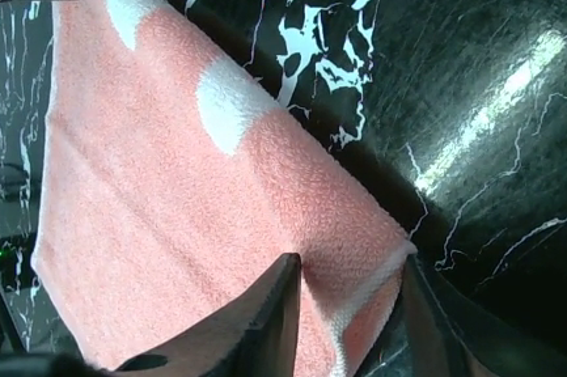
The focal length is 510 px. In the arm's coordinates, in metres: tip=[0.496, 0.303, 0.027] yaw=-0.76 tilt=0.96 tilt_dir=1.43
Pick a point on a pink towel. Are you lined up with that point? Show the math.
Pink towel: at (185, 178)
Spot straight below the gripper: (351, 263)
Error right in the picture ≈ -0.091 m
Error up in the picture ≈ 0.019 m
Picture right, in the arm's axes = (cos(yaw), sin(yaw)) = (cos(-0.76), sin(-0.76)) = (0.725, -0.689)
Picture up, in the arm's axes = (-sin(yaw), cos(yaw)) = (0.689, 0.725)
Move = error right × picture right + error up × picture up = -0.091 × (0.725, -0.689) + 0.019 × (0.689, 0.725) = (-0.053, 0.076) m
Goal = tip + move = (0.496, 0.303) + (-0.053, 0.076) = (0.443, 0.379) m
Distance to move = √((-0.053)² + 0.076²) = 0.093 m
Lined up (within 0.02 m)? 0.093 ≥ 0.02, so no
